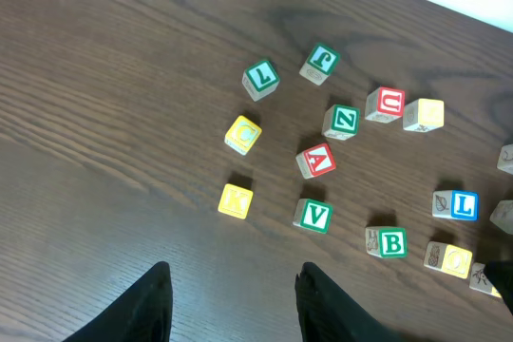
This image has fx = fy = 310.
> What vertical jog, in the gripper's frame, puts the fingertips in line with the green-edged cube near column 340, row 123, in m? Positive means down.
0.029
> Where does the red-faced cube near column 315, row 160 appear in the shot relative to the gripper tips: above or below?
Above
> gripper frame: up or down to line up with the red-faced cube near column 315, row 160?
down
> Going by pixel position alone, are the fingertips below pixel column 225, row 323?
Nope
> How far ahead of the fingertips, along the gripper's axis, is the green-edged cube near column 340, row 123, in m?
0.256
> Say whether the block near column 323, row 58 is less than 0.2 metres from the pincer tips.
Nope
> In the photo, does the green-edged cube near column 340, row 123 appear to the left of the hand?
Nope
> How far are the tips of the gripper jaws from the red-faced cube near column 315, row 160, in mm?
256
